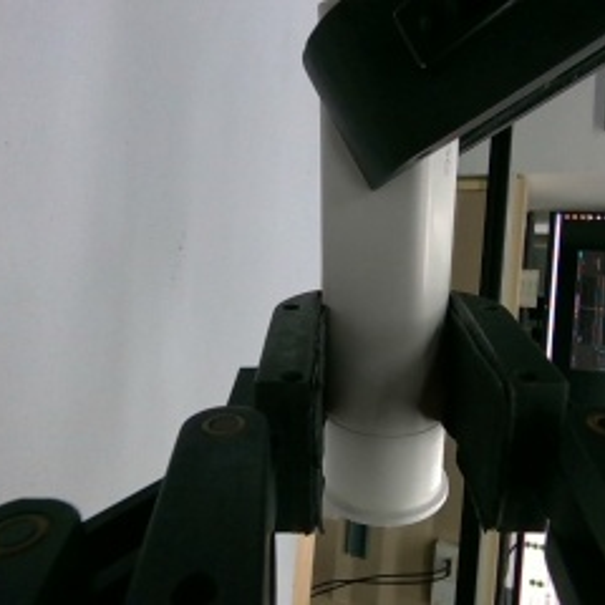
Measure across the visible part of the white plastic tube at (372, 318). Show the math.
Real span ≈ 1.8 cm
Opposite edges: (331, 318), (442, 318)
Apparent span = 442 − 331 = 111 px
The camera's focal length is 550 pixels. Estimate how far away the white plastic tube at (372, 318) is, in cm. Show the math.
Depth = focal length × real span / apparent span = 550 × 1.8 / 111 = 8.9 cm
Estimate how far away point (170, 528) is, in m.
0.052
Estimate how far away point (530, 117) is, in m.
1.365
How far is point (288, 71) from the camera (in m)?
0.336
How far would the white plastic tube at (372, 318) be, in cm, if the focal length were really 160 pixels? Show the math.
Depth = focal length × real span / apparent span = 160 × 1.8 / 111 = 2.6 cm
